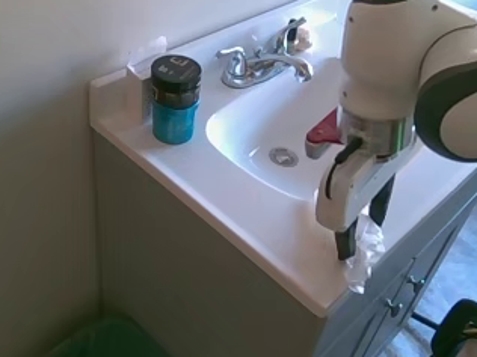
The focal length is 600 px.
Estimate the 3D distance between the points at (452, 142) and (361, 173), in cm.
13.7
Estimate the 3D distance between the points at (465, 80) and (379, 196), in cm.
30.5
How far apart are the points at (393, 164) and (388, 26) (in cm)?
21.3
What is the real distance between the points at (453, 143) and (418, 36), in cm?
11.8
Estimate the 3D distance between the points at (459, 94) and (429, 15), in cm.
10.5
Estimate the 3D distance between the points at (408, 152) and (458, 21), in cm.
22.3
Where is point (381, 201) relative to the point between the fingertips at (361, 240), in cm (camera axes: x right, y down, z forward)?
2.6, -5.2, -0.2
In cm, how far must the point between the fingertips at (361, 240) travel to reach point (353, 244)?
5.9
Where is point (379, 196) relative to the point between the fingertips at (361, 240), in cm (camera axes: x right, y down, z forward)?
2.3, -5.8, -0.5
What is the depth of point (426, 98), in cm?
53.5
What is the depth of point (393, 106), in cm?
62.3
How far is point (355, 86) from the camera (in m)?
0.624
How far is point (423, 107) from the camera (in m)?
0.540
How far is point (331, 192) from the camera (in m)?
0.640
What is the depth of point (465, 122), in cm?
51.4
